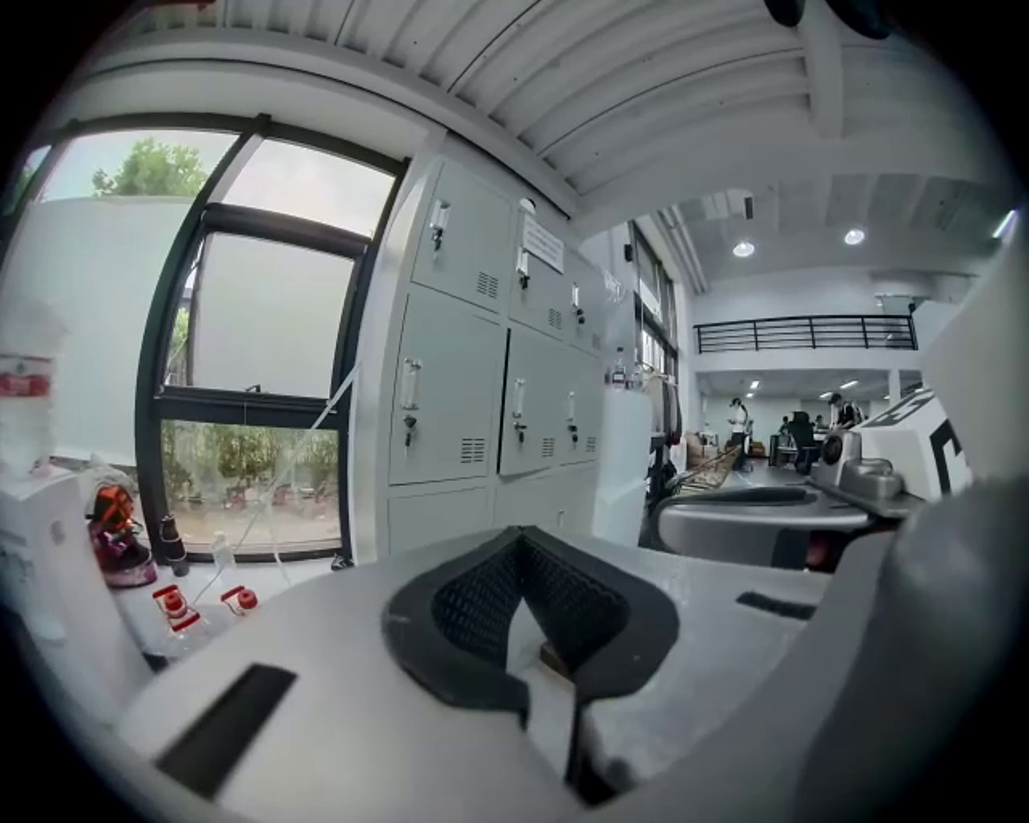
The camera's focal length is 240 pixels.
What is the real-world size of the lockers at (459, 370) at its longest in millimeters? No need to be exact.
In the real world, the longest dimension of the lockers at (459, 370) is about 432 millimeters.
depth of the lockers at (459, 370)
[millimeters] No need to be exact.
From the lens, the lockers at (459, 370) is about 574 millimeters away.
